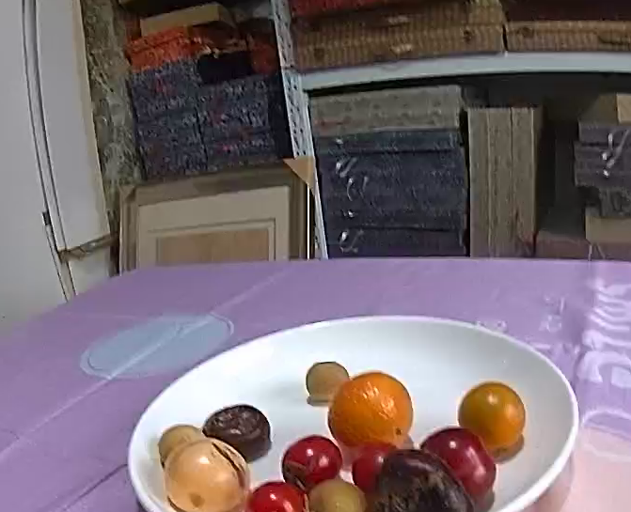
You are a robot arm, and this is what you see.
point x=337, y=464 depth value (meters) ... 0.28
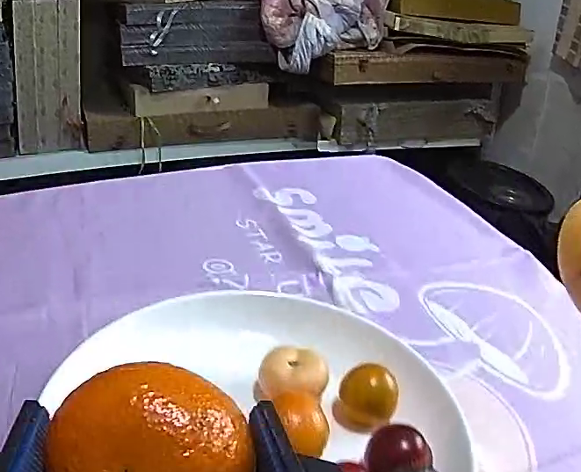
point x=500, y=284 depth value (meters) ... 0.53
